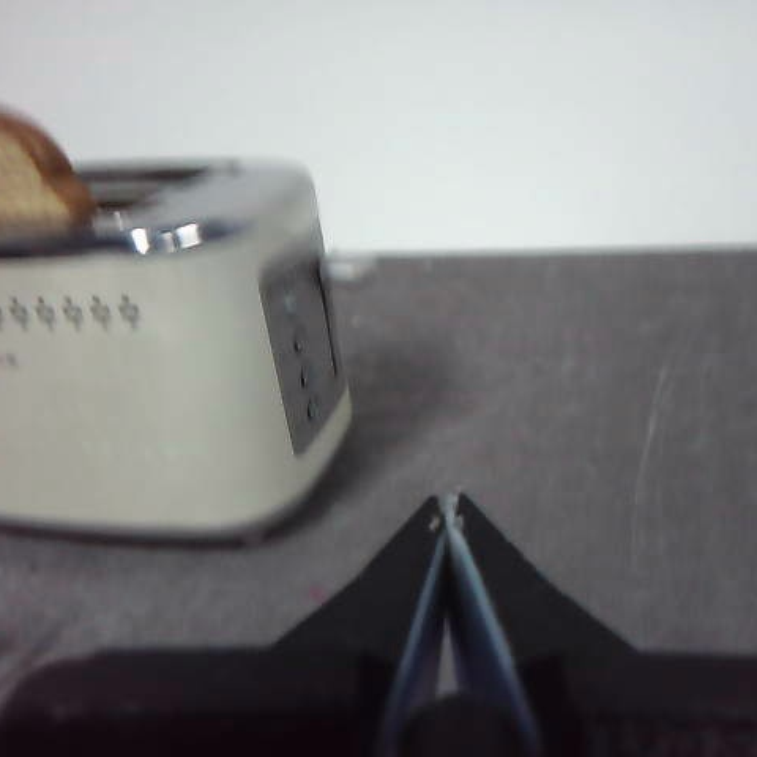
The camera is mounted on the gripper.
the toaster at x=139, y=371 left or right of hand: left
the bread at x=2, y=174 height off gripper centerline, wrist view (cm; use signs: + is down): -4.0
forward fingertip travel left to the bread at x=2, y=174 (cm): 23.4
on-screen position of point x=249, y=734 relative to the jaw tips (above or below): below
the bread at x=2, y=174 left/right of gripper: left
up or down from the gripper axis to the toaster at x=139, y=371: down
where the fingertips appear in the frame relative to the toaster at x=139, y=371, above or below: below
